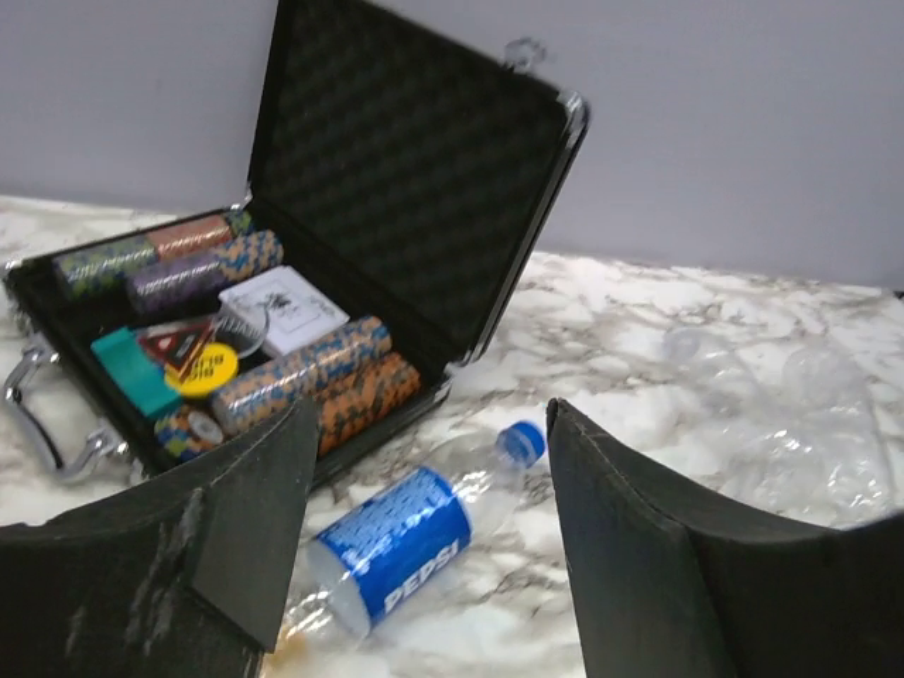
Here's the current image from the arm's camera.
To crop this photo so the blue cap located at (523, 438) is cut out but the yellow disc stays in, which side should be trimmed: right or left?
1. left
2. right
2
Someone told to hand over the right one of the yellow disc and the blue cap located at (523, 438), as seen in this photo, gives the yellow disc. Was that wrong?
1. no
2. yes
2
